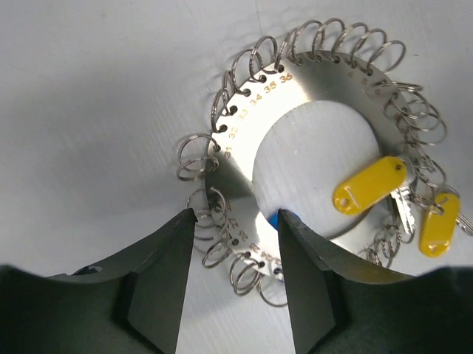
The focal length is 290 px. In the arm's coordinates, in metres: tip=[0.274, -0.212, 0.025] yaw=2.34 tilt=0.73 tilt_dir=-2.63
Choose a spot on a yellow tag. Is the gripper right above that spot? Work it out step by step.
Yellow tag: pixel (358, 193)
Spot straight below the gripper: (228, 206)
Error right in the image ≈ 0.081 m
Error up in the image ≈ 0.004 m
Image right, in the arm's axes = (cos(yaw), sin(yaw)) = (cos(2.34), sin(2.34)) = (-0.696, 0.718)
Image up, in the arm's axes = (-sin(yaw), cos(yaw)) = (-0.718, -0.696)
Move = error right * image right + error up * image up = 0.081 * (-0.696, 0.718) + 0.004 * (-0.718, -0.696) = (-0.059, 0.055) m
New position = tip + move = (0.274, -0.212) + (-0.059, 0.055) = (0.215, -0.157) m
Distance to move = sqrt((-0.059)^2 + 0.055^2) = 0.081 m
Lined up (within 0.02 m)? 0.081 >= 0.02, so no
